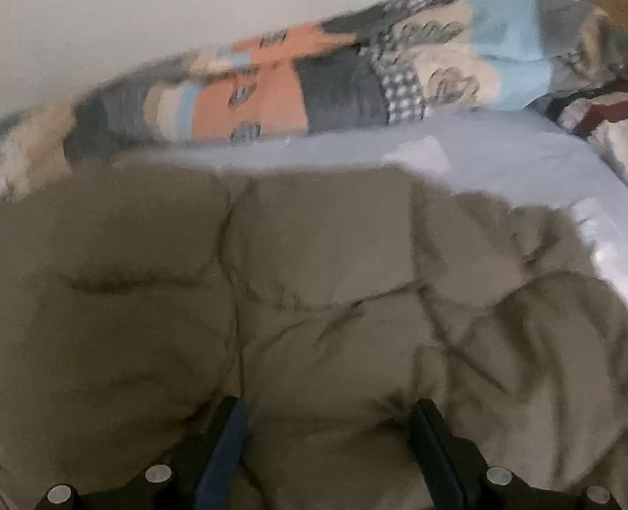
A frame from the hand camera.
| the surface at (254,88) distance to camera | 503 mm |
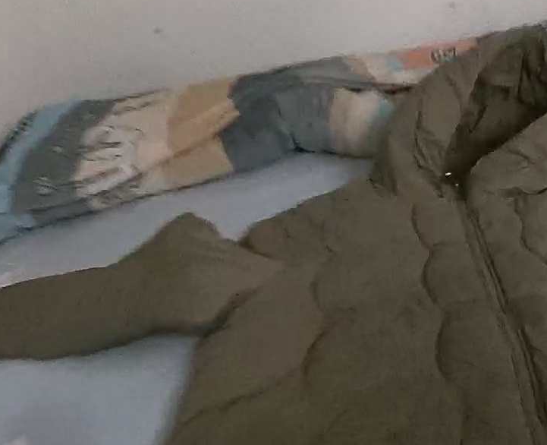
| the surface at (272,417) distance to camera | 244 mm |
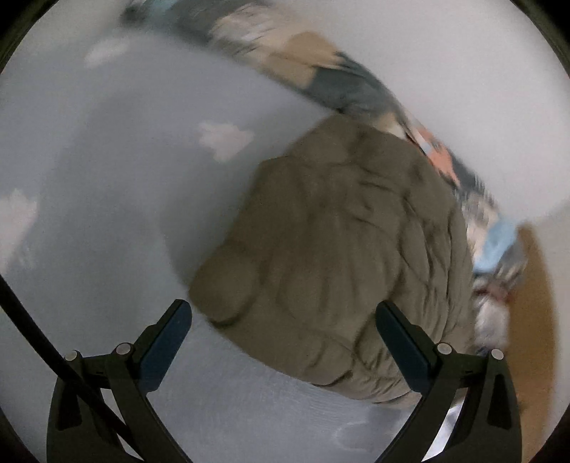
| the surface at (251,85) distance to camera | 369 mm |
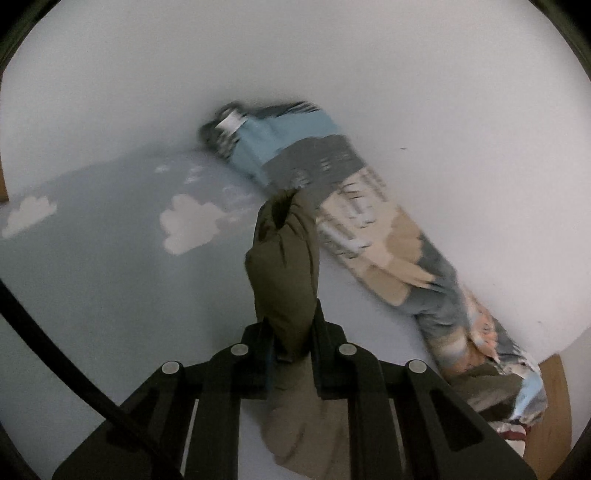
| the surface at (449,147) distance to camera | 674 mm |
